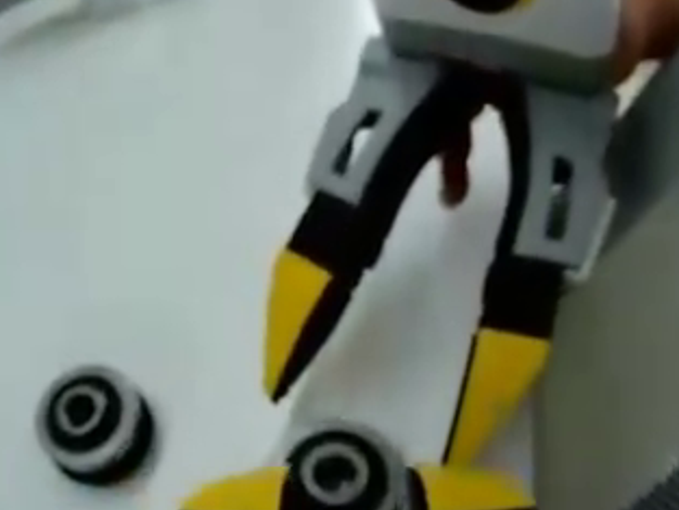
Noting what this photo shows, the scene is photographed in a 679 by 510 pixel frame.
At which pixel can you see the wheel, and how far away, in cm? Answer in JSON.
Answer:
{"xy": [343, 485], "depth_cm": 12.8}

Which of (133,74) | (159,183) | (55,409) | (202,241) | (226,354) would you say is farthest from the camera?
(133,74)

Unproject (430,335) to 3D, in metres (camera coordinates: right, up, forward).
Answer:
(0.038, -0.033, 0.188)

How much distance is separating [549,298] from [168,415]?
0.456 ft

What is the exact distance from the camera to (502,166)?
0.927 feet

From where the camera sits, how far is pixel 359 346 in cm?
18.4

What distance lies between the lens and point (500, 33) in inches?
4.57

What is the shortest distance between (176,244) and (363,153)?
0.400 ft

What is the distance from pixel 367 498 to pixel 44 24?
2.905 ft

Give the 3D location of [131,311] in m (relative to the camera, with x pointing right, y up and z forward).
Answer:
(-0.094, -0.026, 0.193)

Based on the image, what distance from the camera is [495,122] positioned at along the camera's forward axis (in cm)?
32.6

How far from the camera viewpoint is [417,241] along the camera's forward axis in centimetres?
22.9

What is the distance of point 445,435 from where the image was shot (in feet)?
0.511

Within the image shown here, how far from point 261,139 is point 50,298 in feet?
0.556

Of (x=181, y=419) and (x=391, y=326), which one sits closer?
(x=181, y=419)

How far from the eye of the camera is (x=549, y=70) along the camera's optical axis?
0.409 feet

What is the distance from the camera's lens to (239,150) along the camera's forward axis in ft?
0.950

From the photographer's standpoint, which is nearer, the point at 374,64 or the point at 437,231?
the point at 374,64
